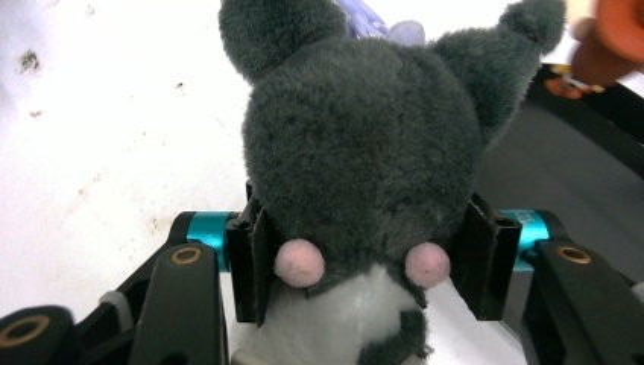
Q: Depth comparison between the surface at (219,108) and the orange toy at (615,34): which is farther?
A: The surface at (219,108) sits farther back.
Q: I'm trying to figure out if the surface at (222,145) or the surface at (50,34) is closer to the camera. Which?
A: Should be the surface at (222,145).
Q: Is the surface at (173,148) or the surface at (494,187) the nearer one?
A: The surface at (494,187) is closest.
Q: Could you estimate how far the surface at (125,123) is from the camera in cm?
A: I'd estimate 27.6 centimeters.
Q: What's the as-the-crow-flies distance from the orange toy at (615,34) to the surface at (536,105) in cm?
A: 11.8 centimeters
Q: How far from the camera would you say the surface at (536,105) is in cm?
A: The camera is 22.9 centimeters from the surface at (536,105).
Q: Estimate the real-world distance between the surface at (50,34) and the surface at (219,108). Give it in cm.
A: Roughly 19.3 centimeters in a straight line.
